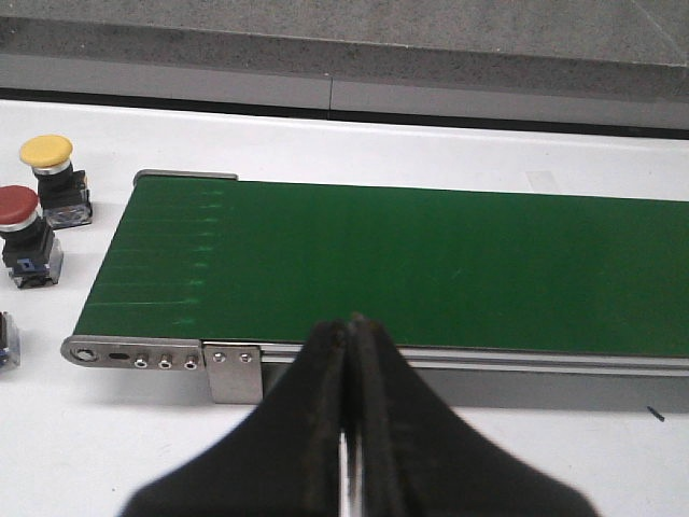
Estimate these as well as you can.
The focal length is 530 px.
pixel column 294, row 105 depth from viewpoint: 23.8 inches
camera depth of pixel column 617, row 44: 23.0 inches
range to pixel column 459, row 58: 21.7 inches
